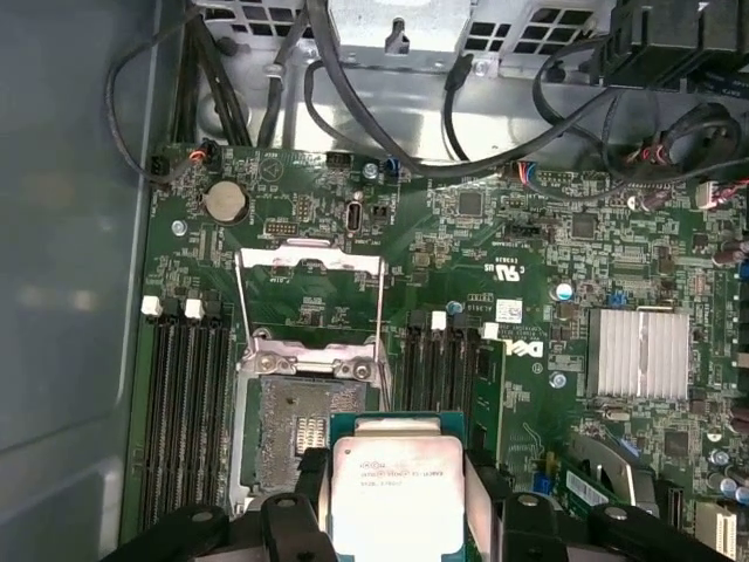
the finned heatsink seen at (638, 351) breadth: 5 centimeters
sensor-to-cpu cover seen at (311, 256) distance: 23 centimeters
